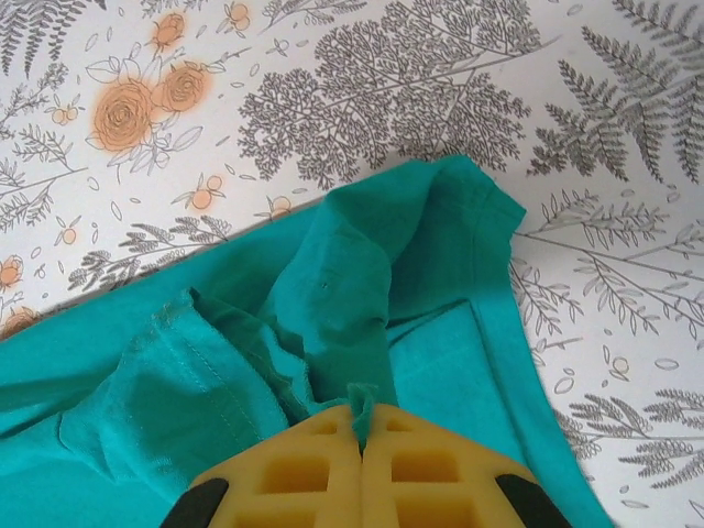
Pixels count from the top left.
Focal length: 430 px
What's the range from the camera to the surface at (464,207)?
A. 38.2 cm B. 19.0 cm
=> B.
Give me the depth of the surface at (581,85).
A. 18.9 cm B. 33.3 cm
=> A.
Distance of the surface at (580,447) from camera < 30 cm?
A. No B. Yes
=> B.
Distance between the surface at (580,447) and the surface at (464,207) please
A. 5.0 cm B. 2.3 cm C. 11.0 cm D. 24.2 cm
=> C.
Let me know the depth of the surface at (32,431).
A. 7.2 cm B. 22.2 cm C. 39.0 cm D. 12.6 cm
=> B.
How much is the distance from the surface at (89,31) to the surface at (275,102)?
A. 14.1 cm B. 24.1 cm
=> A.
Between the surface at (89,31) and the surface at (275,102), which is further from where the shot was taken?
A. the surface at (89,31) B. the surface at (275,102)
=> A.
